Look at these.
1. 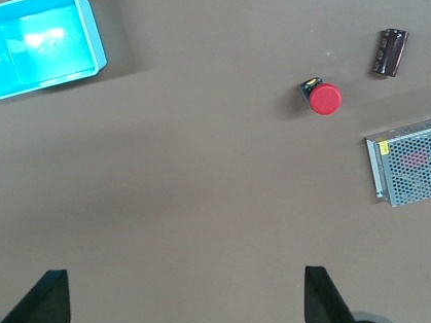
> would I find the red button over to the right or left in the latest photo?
right
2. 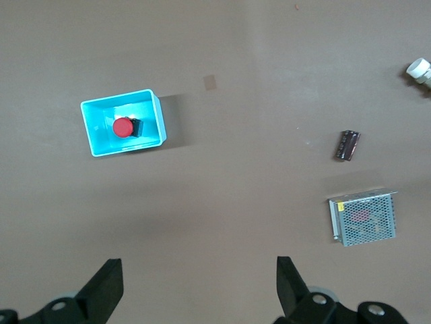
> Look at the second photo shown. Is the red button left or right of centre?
left
